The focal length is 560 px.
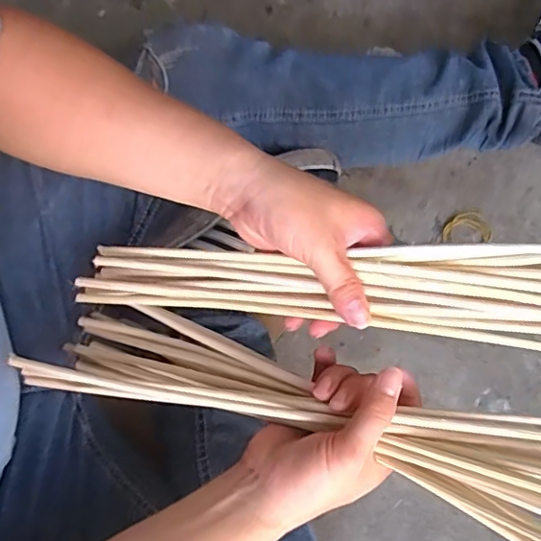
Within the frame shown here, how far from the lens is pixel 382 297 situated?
37.5cm

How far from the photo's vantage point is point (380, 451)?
353 millimetres

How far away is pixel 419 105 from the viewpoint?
0.58 metres

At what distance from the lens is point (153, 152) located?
0.39 metres

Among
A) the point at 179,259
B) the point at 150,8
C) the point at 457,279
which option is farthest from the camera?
the point at 150,8

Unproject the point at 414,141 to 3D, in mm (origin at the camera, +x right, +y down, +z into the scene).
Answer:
(164, -141, 598)

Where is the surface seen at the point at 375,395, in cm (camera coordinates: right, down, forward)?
(6.9, 8.0, 34.5)

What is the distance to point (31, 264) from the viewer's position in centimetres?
48.6

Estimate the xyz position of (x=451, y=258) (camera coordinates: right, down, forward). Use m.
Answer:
(0.122, -0.007, 0.354)

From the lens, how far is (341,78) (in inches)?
22.22

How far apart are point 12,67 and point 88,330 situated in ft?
0.66

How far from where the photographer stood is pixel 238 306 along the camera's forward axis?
16.01 inches

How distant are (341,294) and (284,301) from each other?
0.05 m

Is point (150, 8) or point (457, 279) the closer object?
point (457, 279)

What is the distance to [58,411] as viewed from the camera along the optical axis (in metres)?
0.47

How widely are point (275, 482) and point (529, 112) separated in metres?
0.46

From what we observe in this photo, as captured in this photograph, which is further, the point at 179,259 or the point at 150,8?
the point at 150,8

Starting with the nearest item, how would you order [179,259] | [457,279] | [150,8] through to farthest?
[457,279]
[179,259]
[150,8]

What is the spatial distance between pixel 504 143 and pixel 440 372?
269 mm

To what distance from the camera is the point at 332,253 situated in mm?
361

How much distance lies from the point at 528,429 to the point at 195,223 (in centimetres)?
37.0

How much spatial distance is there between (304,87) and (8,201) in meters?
0.28
